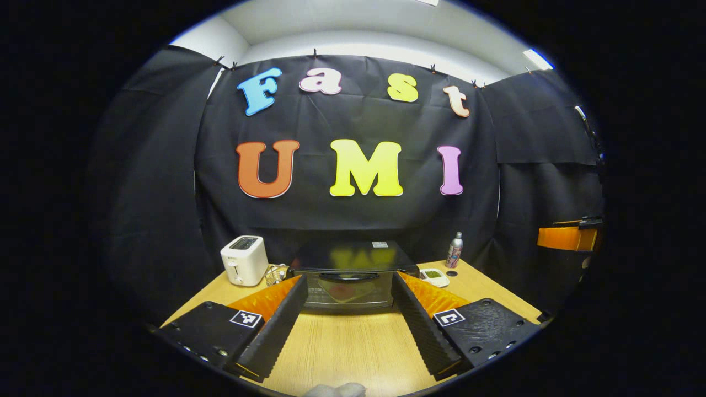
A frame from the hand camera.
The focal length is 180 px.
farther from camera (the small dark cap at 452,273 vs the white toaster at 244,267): small dark cap
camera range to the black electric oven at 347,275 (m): 0.360
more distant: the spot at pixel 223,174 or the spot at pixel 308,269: spot at pixel 223,174
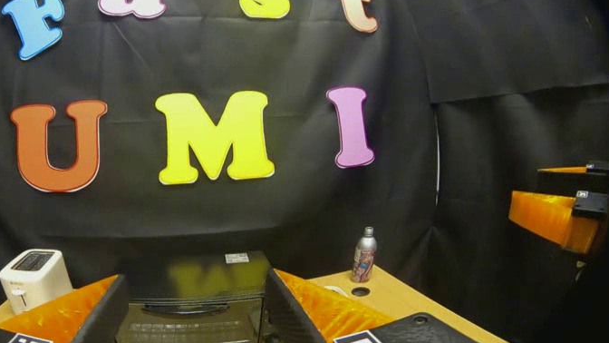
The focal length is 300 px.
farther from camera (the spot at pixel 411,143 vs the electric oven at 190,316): spot at pixel 411,143
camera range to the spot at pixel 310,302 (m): 0.118
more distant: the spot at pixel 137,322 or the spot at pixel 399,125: spot at pixel 399,125
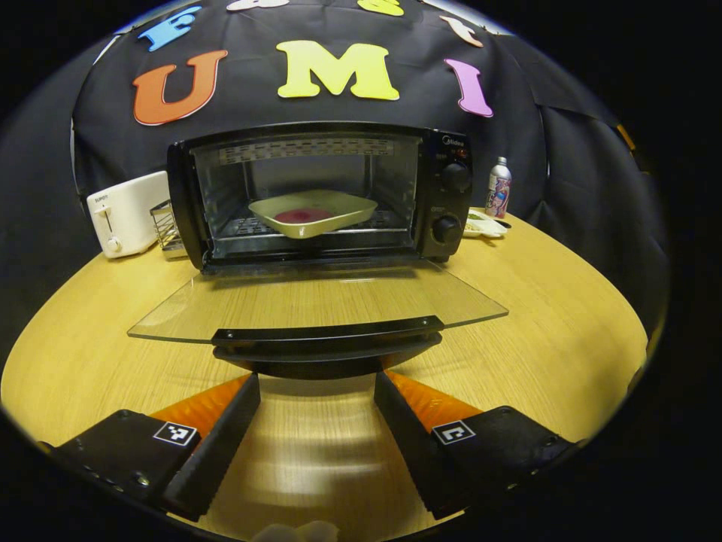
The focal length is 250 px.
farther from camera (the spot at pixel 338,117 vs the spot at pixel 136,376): spot at pixel 338,117
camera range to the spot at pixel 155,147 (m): 0.378
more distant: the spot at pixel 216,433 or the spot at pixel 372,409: spot at pixel 372,409
